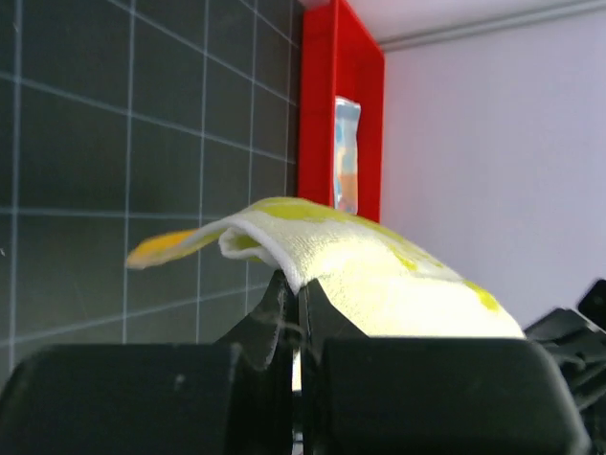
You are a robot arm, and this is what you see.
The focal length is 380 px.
Tell me how far into the scene the spot at (77, 418) sits, measured from the camera.
[A] 4.2 centimetres [B] 8.5 centimetres [C] 6.0 centimetres [D] 3.0 centimetres
D
Tell me how far into the scene the spot at (247, 283) sits, measured from the camera.
[A] 36.6 centimetres [B] 58.7 centimetres
B
Tell me how far into the scene the spot at (59, 335) sits, measured from the camera.
[A] 22.0 centimetres [B] 14.2 centimetres [C] 53.0 centimetres [D] 34.2 centimetres
D
Tell me how far into the scene the spot at (54, 293) sits, measured from the camera.
[A] 51.9 centimetres [B] 21.8 centimetres [C] 33.7 centimetres
C
Tell me how far into the scene the spot at (292, 100) sits, measured from the camera.
[A] 150.5 centimetres [B] 69.1 centimetres
B
Tell me how far into the scene the spot at (487, 170) sits, measured from the camera.
[A] 49.8 centimetres [B] 30.4 centimetres [C] 81.4 centimetres [D] 18.6 centimetres
C
Judging from the image, how far is the spot at (54, 293) from the spot at (77, 418)?
[A] 76.9 centimetres [B] 37.3 centimetres [C] 18.1 centimetres
B
how far away is the spot at (487, 170) from the spot at (247, 283)
[A] 58.0 centimetres [B] 13.6 centimetres [C] 22.1 centimetres [D] 35.8 centimetres
A
